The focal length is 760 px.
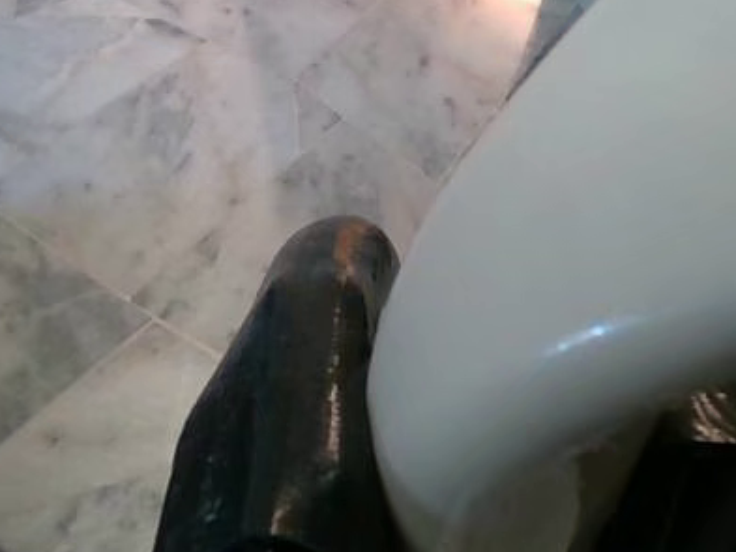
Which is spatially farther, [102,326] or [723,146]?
[102,326]

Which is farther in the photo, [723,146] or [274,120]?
[274,120]

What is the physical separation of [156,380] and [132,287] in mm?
144

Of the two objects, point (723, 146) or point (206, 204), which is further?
point (206, 204)

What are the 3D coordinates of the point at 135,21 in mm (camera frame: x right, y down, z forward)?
(-404, -444, 1315)

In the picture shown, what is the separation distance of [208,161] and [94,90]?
25.8 cm

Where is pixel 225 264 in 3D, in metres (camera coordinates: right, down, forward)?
(-0.185, -0.016, 0.994)

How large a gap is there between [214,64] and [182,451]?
125.4 cm

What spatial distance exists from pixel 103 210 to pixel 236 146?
212mm

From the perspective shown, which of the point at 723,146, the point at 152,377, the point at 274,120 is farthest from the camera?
the point at 274,120

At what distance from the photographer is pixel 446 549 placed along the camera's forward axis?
0.066 m

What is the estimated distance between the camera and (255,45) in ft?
4.181

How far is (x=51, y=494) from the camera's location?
82.2 centimetres

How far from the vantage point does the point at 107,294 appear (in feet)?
3.166

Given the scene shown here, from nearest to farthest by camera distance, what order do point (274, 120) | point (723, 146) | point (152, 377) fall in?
1. point (723, 146)
2. point (152, 377)
3. point (274, 120)

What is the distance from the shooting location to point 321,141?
3.731 feet

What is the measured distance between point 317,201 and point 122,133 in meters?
0.330

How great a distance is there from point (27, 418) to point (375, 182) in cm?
54.3

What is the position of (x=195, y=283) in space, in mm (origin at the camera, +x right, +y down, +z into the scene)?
(-221, 9, 977)

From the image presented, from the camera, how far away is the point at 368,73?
4.045ft

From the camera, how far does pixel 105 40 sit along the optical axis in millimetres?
1281

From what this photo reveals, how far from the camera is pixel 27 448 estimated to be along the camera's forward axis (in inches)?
33.49

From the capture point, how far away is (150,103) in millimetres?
1184
